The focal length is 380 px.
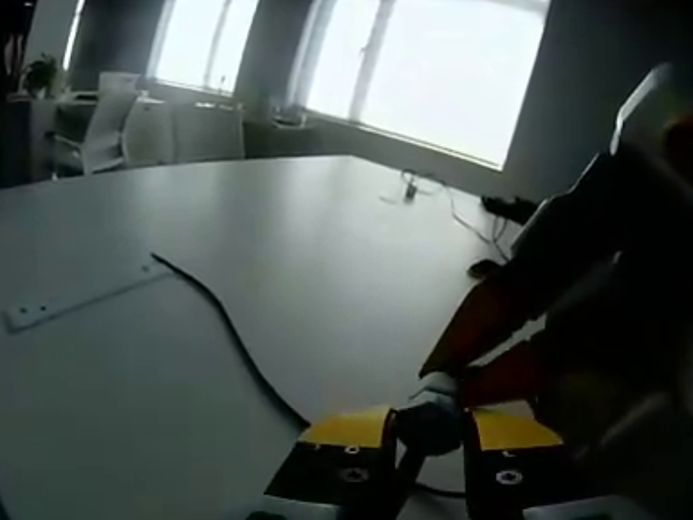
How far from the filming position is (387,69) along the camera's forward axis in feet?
8.25

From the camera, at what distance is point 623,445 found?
25.2 cm

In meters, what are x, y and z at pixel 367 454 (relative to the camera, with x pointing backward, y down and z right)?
(-0.091, 0.051, 0.003)

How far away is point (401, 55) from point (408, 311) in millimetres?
2370

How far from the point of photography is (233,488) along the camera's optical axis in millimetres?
283

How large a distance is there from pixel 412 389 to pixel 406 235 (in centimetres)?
62.1

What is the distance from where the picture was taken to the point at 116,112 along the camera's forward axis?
7.285 feet

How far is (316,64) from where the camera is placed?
2835 mm

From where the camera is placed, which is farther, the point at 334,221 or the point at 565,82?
the point at 565,82

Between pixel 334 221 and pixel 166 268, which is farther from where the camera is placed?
pixel 334 221

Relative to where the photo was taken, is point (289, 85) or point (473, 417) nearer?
point (473, 417)

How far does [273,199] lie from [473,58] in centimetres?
187.2

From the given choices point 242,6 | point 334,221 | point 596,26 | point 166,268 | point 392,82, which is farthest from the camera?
point 242,6

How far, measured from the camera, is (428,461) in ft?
1.14

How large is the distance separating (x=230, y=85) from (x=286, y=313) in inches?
137.98

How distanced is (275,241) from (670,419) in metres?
0.75

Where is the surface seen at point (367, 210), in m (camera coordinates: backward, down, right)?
(-1.179, -0.154, 0.063)

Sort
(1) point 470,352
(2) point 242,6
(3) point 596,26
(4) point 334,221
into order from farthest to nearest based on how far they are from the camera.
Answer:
(2) point 242,6 > (3) point 596,26 > (4) point 334,221 > (1) point 470,352

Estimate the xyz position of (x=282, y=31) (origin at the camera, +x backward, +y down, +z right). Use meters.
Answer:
(-2.893, -1.955, -0.657)

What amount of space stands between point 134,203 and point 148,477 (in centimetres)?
71.2

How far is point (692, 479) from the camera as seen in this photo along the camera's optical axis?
16.3 cm

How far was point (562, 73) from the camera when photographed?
1.77 metres

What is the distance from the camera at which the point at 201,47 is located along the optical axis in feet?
11.65
